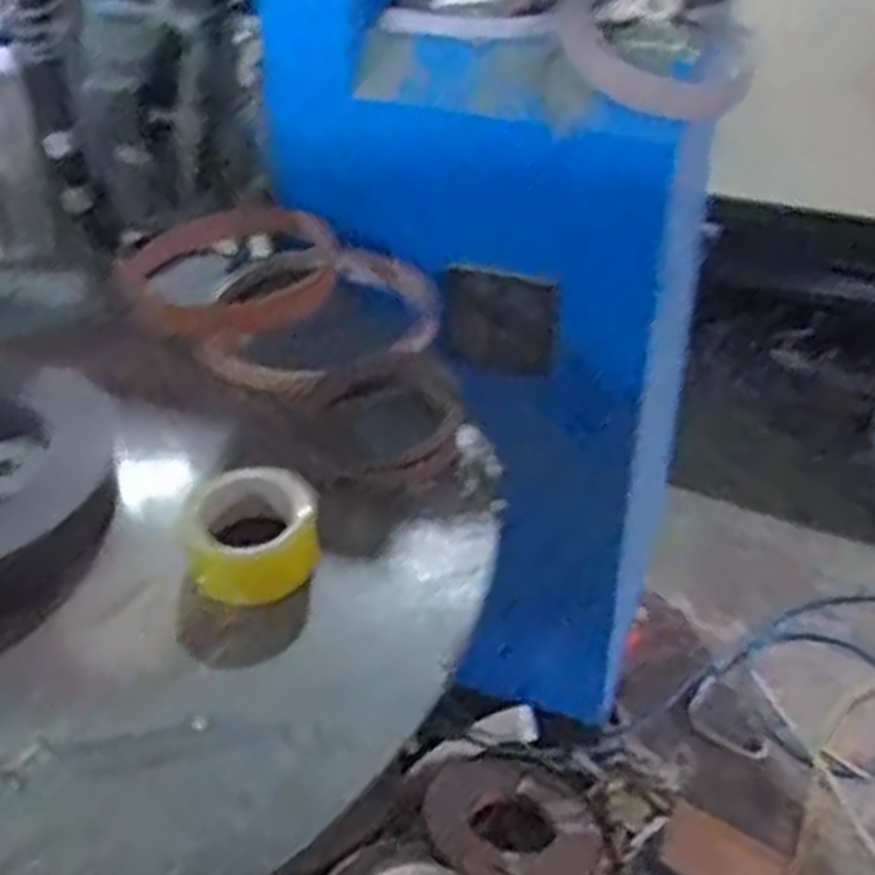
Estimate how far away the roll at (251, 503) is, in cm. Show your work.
Edges: (248, 467), (248, 608)
True size ≈ 11.0 cm
Size in the image = 608 − 467 = 141 px
Focal length ≈ 1060 px
Distance from the camera = focal length × true size / size in the image = 1060 × 11.0 / 141 = 82.7 cm
